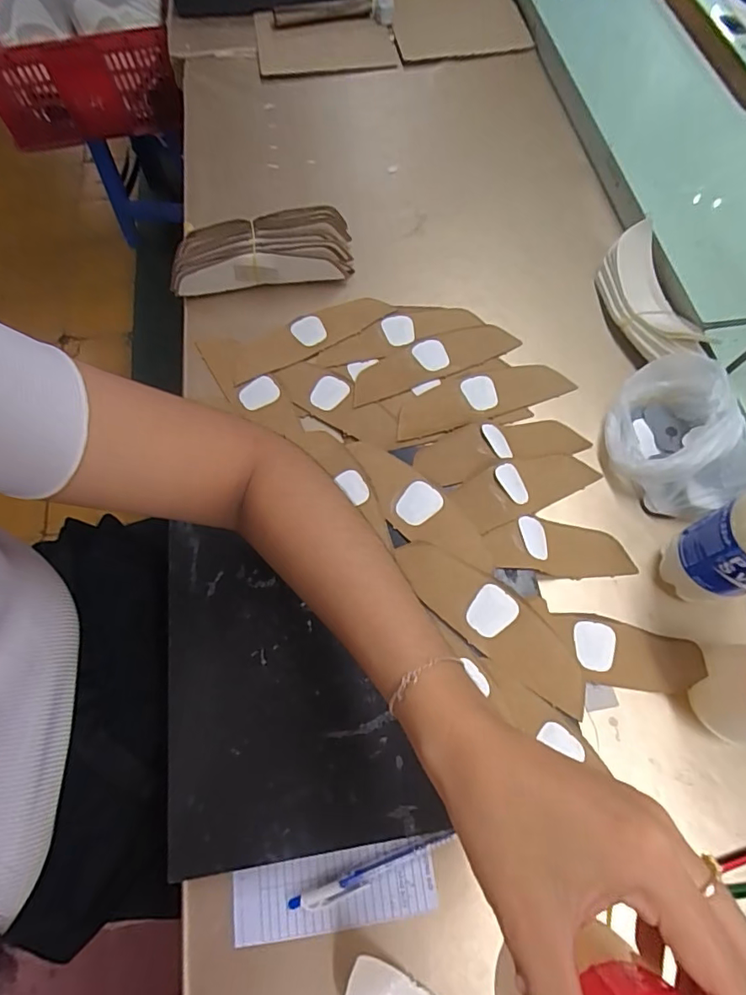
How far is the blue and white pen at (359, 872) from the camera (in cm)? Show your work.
Opposite edges: (290, 910), (451, 832)
Real size parallel to the image plane ≈ 12.6 cm
Size in the image = √((451 - 290)² + (910 - 832)²) = 179 px
Focal length ≈ 510 px
Depth = focal length × real size / size in the image = 510 × 12.6 / 179 = 35.9 cm
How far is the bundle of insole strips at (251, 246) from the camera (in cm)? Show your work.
Opposite edges: (173, 261), (351, 240)
Real size parallel to the image plane ≈ 20.0 cm
Size in the image = √((351 - 173)² + (261 - 240)²) = 179 px
Depth = focal length × real size / size in the image = 510 × 20.0 / 179 = 57.0 cm
